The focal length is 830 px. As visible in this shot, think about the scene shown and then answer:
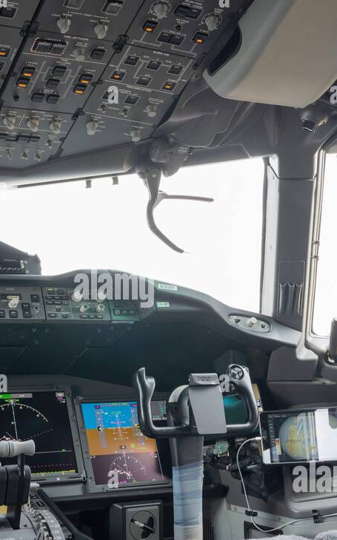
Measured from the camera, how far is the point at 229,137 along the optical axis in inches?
148

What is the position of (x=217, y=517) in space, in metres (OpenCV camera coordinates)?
(0.20, 1.01, 3.37)

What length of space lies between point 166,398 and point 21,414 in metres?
0.66

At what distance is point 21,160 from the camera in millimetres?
3411

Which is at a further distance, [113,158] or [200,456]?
[113,158]

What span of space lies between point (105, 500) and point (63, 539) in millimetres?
605

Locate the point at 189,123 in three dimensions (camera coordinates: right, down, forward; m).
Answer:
(0.09, -0.61, 3.54)

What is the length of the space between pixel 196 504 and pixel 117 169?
1635mm

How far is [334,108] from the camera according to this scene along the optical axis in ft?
11.4

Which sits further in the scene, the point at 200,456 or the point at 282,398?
the point at 282,398

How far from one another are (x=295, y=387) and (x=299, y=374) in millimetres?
61

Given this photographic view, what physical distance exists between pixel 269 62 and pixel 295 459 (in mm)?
1458

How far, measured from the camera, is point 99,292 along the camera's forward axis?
3.03 m

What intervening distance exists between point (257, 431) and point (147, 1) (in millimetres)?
1624

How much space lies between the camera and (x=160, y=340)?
11.0 ft

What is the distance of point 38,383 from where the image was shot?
3268mm

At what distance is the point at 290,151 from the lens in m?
3.75

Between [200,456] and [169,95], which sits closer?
[200,456]

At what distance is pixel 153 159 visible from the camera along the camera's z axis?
3492 mm

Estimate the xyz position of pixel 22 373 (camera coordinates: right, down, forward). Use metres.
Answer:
(-0.58, 0.41, 3.27)

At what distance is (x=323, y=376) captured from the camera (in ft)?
11.7
